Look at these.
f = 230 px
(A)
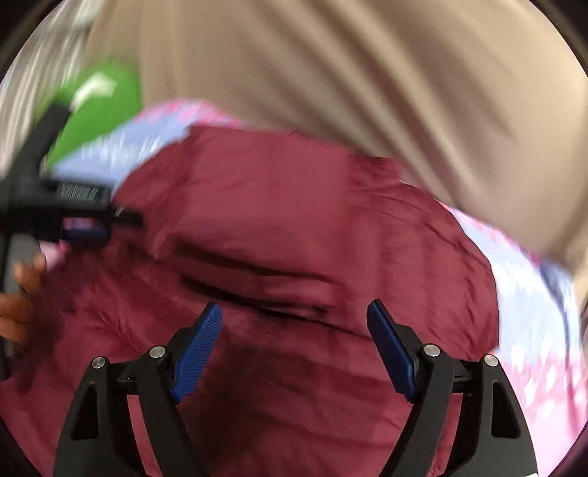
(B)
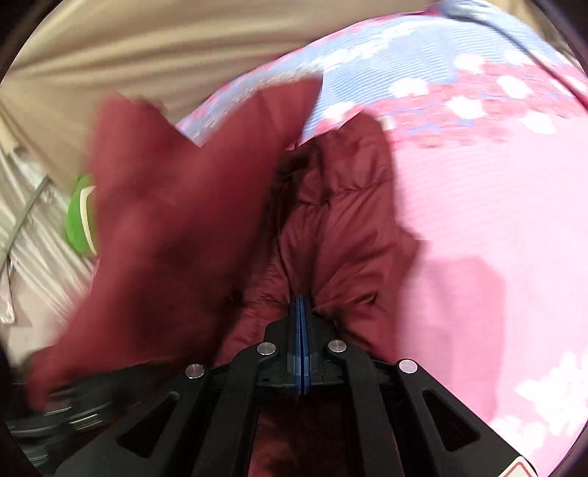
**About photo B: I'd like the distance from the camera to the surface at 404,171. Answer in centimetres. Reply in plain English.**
17.9 cm or so.

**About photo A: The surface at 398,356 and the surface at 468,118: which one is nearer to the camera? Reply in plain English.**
Looks like the surface at 398,356.

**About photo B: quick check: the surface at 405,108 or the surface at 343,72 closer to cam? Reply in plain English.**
Pretty sure it's the surface at 405,108.

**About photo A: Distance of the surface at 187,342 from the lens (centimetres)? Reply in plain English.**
Roughly 7.2 cm from the viewpoint.

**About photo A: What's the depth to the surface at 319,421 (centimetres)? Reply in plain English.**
12.3 cm.

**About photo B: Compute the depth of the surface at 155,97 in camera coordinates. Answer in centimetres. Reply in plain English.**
It's about 40.5 cm away.

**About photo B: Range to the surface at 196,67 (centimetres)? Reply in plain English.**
36.1 cm from the camera.

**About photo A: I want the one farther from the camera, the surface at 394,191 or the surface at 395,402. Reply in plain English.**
The surface at 394,191, I'd say.

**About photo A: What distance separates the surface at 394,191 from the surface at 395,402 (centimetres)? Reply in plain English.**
roughly 28.3 cm

